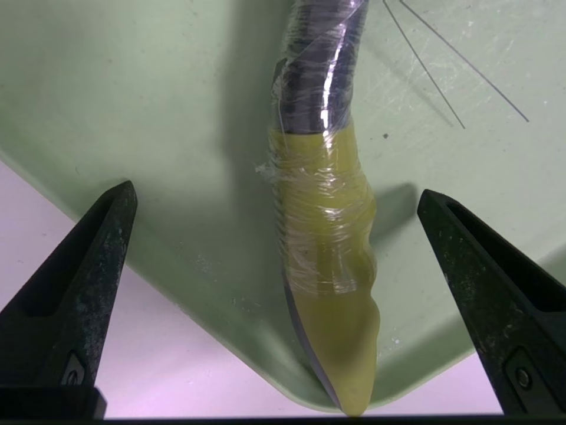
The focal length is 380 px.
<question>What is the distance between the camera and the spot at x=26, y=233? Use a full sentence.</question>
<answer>The z-distance from the camera to the spot at x=26, y=233 is 0.120 m.</answer>
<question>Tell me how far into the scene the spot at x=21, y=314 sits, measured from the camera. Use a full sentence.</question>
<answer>Seen from the camera, the spot at x=21, y=314 lies at a depth of 0.068 m.</answer>
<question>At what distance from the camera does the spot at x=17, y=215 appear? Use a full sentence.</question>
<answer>From where the picture was taken, the spot at x=17, y=215 is about 0.117 m away.</answer>
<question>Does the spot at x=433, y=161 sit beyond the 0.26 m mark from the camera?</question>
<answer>no</answer>
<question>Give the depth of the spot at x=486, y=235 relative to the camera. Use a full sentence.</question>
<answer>The spot at x=486, y=235 sits 0.100 m from the camera.</answer>
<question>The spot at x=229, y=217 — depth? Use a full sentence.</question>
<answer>The z-distance from the camera to the spot at x=229, y=217 is 0.124 m.</answer>
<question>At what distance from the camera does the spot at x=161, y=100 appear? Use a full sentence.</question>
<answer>Looking through the camera, the spot at x=161, y=100 is about 0.107 m away.</answer>
